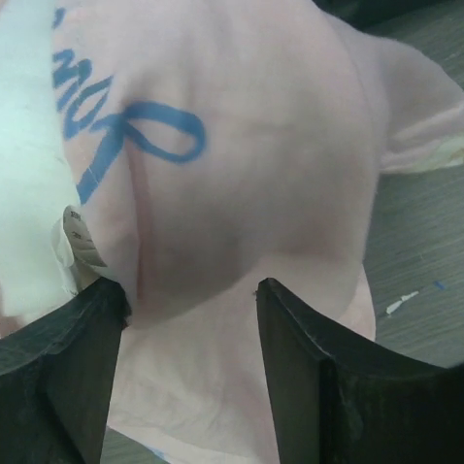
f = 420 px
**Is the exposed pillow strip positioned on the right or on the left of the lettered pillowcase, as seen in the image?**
Left.

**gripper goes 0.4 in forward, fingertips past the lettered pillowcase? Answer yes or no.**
No.

